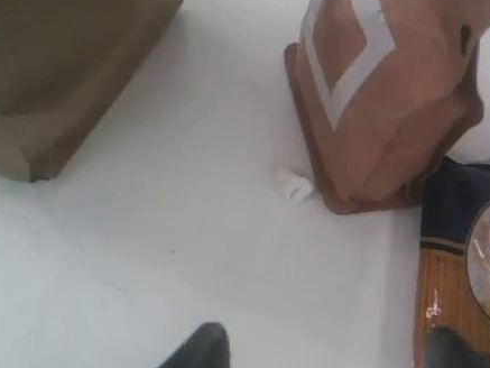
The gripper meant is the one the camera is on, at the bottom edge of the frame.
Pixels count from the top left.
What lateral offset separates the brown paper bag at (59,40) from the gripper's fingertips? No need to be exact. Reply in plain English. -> Roughly 12 centimeters left for the brown paper bag at (59,40).
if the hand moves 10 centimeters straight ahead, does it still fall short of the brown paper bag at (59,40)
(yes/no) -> Yes.
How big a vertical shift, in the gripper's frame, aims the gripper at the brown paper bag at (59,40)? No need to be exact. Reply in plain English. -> Looks like 6 centimeters up.
